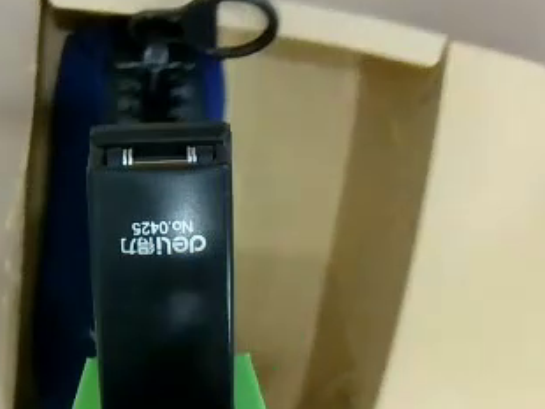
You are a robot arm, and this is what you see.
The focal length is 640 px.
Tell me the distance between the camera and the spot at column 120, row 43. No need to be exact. That's 0.25 m.
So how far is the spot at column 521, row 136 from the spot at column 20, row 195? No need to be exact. approx 0.26 m
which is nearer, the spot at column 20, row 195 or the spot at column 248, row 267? The spot at column 20, row 195 is closest.
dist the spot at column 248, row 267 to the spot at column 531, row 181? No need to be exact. Roughly 0.17 m.
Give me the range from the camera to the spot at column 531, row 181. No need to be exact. 0.32 m.
